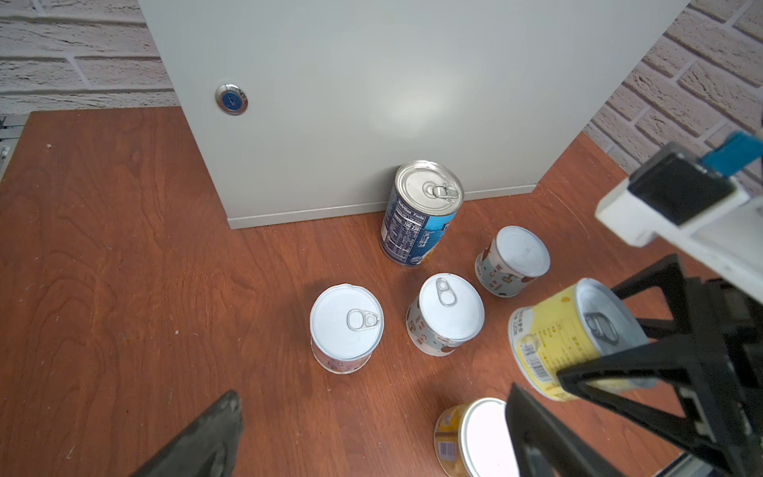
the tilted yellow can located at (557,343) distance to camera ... 19.5 centimetres
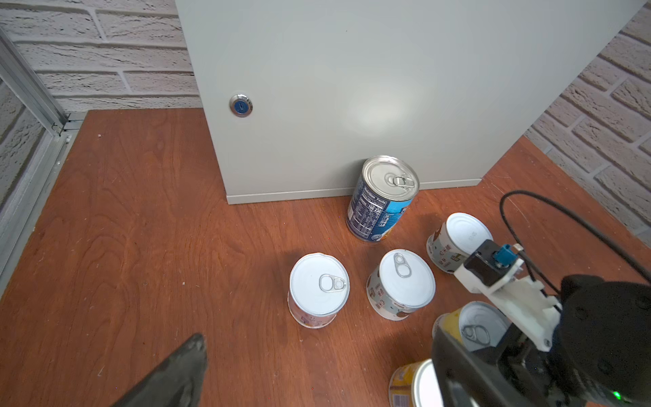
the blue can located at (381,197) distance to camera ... 31.2 centimetres
